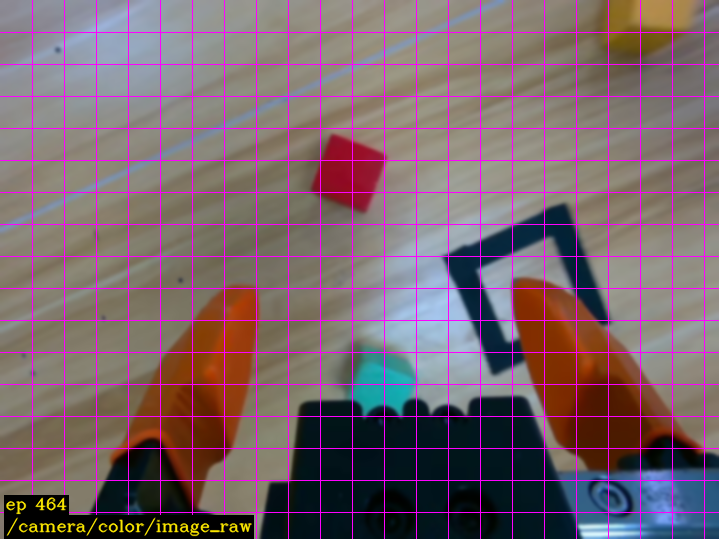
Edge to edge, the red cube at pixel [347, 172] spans 1.6 inches.
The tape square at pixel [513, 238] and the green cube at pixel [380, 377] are 5.7 inches apart.
